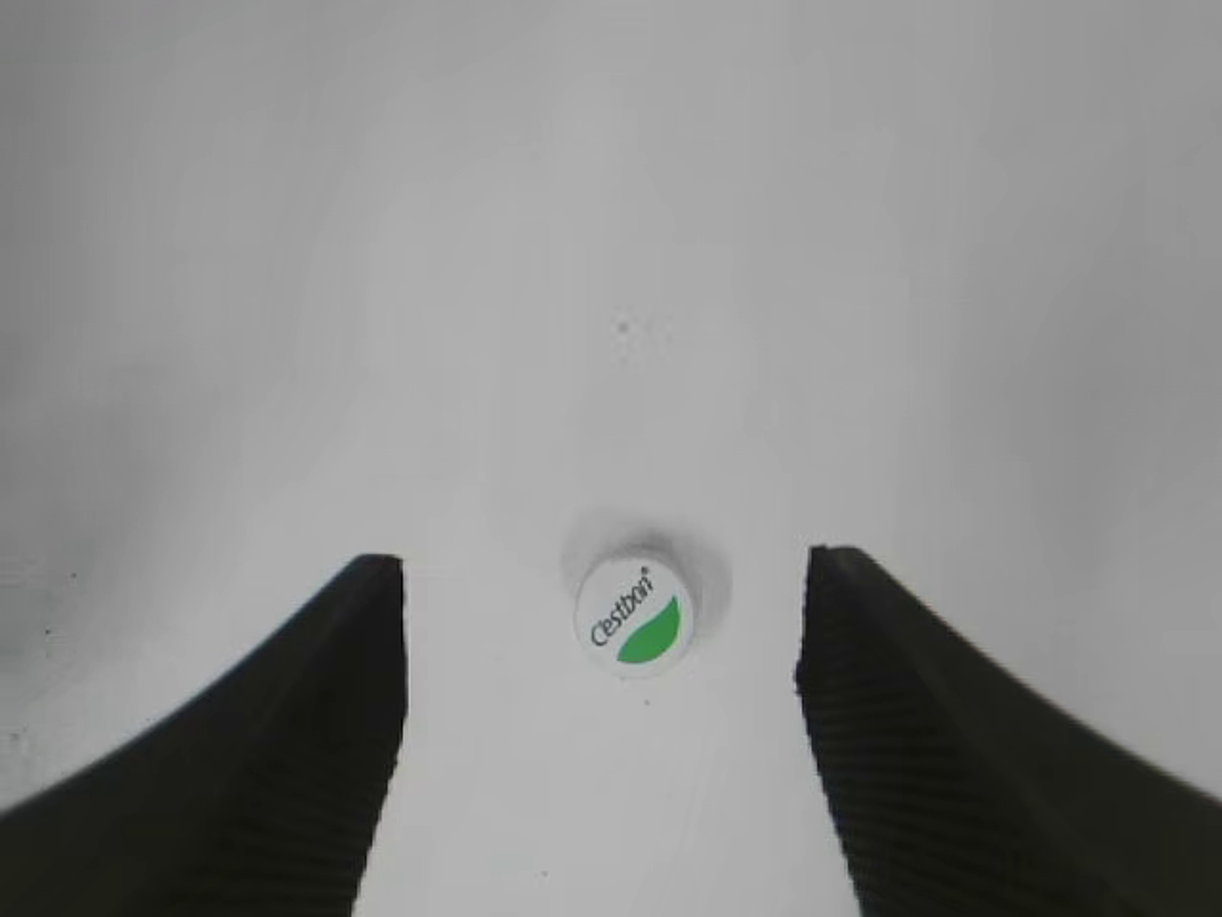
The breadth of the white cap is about 2.9 cm.
